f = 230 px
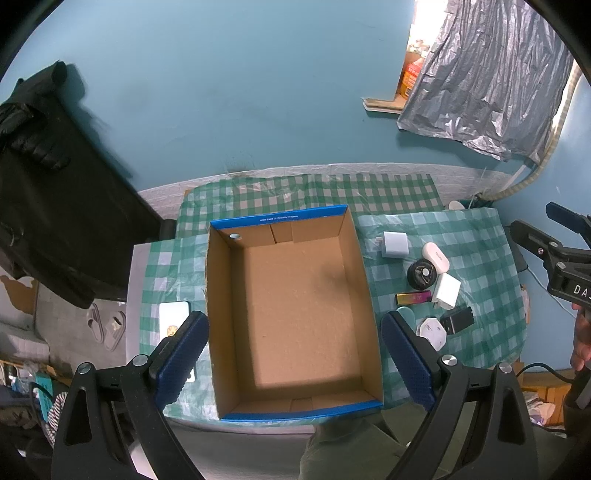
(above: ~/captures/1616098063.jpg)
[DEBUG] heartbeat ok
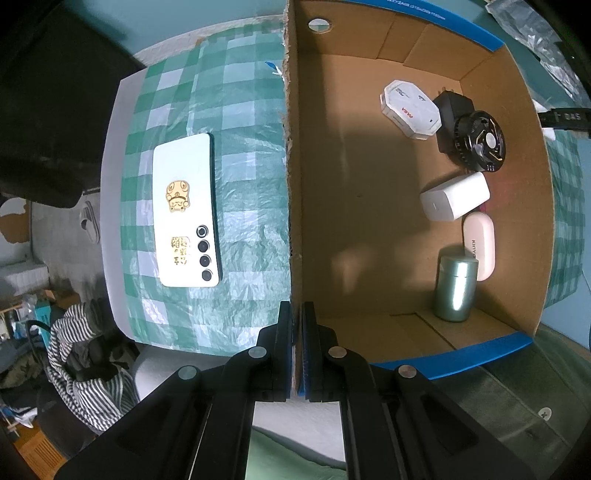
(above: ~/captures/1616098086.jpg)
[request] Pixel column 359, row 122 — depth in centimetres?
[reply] 19.6cm
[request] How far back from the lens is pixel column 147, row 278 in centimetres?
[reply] 22.7cm
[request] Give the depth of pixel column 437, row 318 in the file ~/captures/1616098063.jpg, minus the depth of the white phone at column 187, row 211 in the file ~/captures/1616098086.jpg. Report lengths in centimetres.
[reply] 16.1cm
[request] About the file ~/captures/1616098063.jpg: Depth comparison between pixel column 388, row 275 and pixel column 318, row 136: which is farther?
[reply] pixel column 318, row 136
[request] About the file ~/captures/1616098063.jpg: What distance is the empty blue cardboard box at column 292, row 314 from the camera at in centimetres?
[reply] 39.3cm
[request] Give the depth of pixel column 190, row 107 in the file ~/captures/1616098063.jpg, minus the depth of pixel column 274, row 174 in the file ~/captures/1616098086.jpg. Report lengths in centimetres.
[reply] 35.6cm
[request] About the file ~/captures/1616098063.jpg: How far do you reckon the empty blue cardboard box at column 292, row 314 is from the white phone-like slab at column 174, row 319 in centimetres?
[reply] 23.6cm
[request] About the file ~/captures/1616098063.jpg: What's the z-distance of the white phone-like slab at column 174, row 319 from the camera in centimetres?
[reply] 38.9cm
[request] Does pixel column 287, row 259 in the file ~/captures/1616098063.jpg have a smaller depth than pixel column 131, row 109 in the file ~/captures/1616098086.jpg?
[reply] no
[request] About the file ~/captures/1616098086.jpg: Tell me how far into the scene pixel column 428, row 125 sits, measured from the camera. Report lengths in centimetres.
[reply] 17.3cm
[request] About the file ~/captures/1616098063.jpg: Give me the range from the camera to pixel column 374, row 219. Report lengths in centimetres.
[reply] 45.9cm
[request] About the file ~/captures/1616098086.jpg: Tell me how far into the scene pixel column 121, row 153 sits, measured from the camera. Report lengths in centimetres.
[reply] 21.0cm
